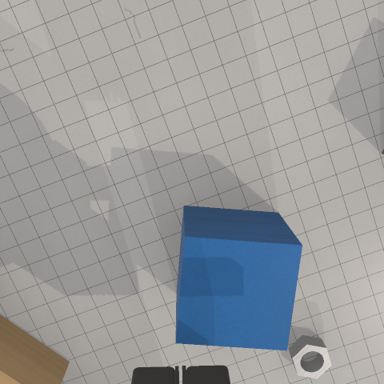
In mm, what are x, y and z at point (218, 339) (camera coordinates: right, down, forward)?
(8, 44, 141)

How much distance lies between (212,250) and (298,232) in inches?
1.85

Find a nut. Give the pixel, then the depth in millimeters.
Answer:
(314, 365), 178 millimeters

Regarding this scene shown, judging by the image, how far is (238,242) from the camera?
134mm

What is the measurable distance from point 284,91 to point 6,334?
0.126 metres

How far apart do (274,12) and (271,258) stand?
78 mm

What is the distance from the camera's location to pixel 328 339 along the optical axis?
0.587 feet

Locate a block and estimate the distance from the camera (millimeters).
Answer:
[236,278], 136 millimeters

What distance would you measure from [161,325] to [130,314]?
0.039 feet

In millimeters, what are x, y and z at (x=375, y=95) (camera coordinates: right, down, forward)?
(61, -32, 158)

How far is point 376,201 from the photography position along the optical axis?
16.7 centimetres

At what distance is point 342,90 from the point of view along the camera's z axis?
0.517ft

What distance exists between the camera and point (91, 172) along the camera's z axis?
0.530 feet

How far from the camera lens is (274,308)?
0.455ft

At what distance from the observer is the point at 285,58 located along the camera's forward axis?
155 millimetres

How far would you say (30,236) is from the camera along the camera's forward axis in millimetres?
167
